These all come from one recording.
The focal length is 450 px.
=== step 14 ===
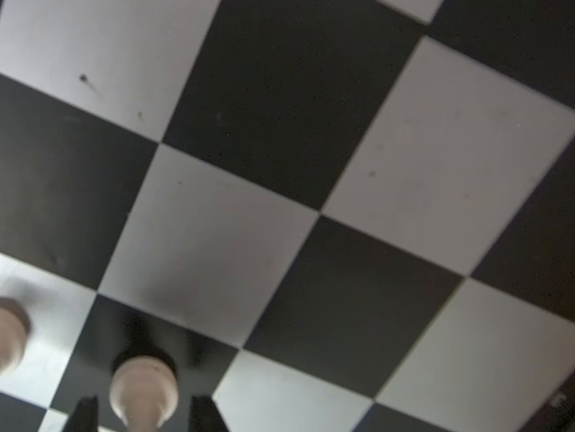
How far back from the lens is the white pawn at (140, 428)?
approximately 0.091 meters
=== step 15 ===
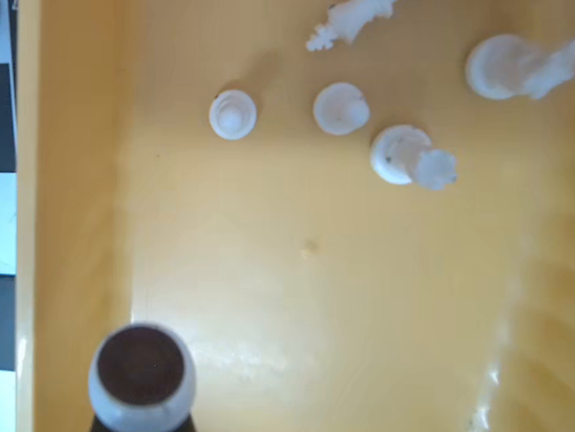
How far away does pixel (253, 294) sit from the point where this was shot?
approximately 0.173 meters
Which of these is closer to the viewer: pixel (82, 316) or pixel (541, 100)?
pixel (82, 316)
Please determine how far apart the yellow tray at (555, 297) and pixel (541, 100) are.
approximately 0.057 meters
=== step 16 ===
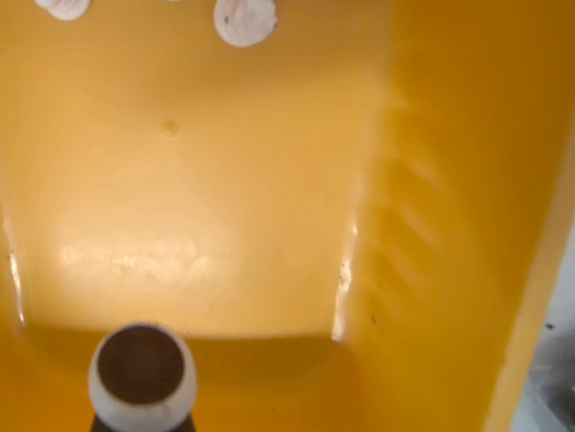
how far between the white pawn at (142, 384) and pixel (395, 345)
approximately 0.107 meters
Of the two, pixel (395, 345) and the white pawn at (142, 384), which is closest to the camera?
the white pawn at (142, 384)
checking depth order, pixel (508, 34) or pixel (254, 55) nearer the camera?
pixel (508, 34)
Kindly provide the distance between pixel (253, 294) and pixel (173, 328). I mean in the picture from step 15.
approximately 0.033 meters
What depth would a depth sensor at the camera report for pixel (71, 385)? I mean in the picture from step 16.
approximately 0.177 meters
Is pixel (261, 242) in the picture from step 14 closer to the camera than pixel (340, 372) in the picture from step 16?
yes
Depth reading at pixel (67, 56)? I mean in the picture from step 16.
approximately 0.129 meters
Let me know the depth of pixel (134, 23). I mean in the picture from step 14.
approximately 0.073 meters
